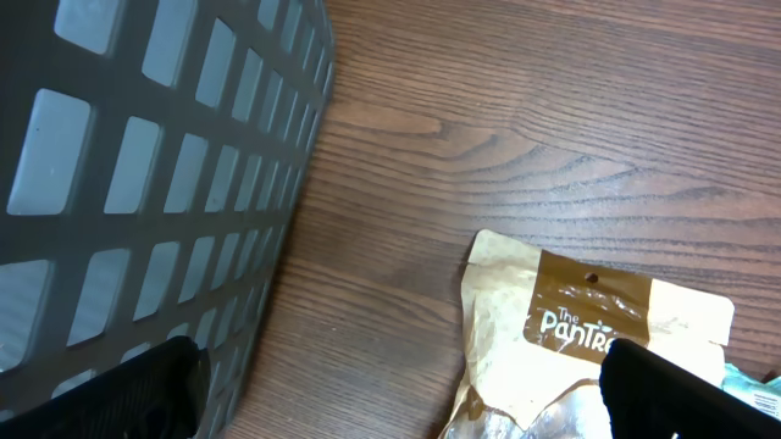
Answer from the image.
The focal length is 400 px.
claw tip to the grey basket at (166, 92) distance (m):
0.098
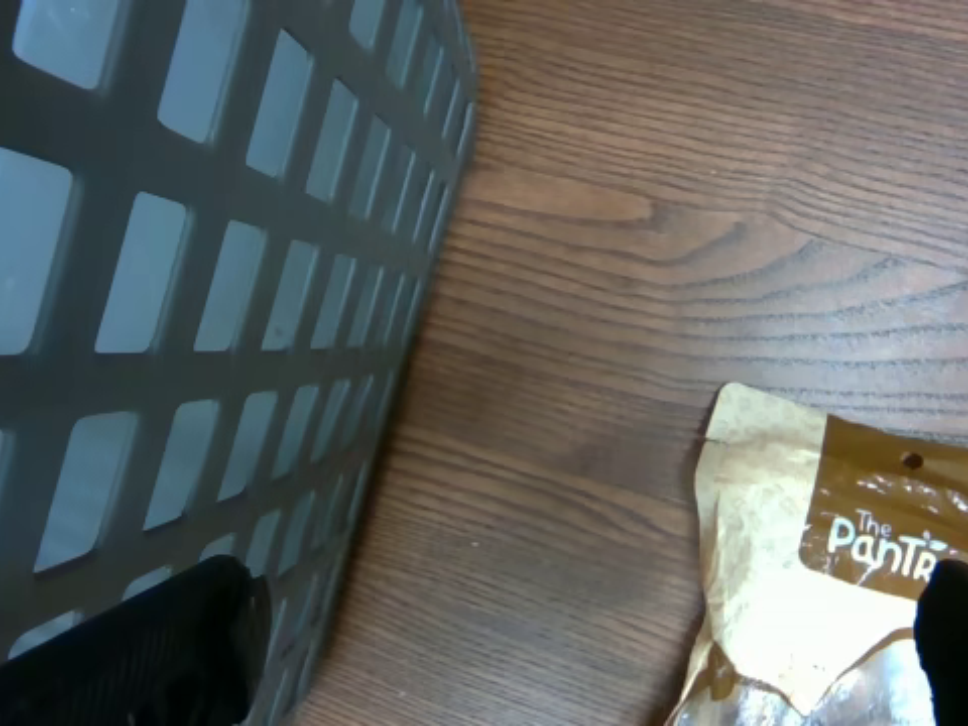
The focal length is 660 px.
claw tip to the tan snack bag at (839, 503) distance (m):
0.177
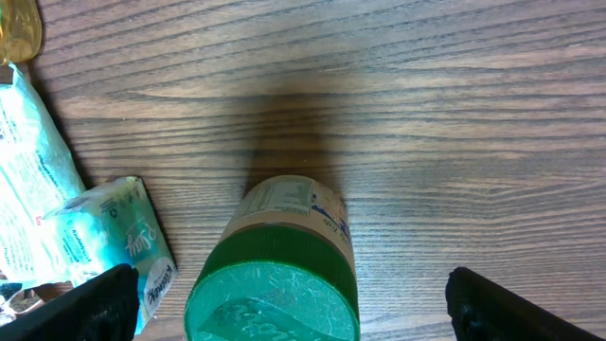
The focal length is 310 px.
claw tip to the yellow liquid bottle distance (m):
0.185
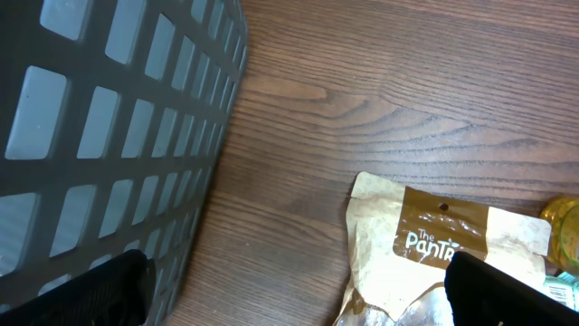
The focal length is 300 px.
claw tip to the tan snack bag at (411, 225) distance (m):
0.177
